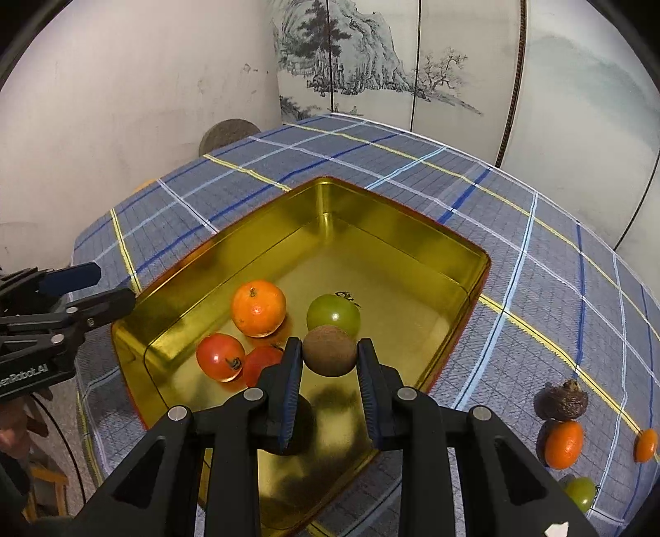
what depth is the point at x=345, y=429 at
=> approx. 137 mm
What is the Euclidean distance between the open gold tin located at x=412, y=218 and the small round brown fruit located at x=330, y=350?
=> approx. 141 mm
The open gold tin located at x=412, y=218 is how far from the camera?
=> approx. 198 mm
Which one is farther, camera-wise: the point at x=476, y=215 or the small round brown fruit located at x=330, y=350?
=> the point at x=476, y=215
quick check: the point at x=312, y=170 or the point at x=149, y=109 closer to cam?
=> the point at x=312, y=170
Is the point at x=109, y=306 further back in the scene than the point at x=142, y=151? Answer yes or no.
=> no
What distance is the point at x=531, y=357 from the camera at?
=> approx. 153 mm
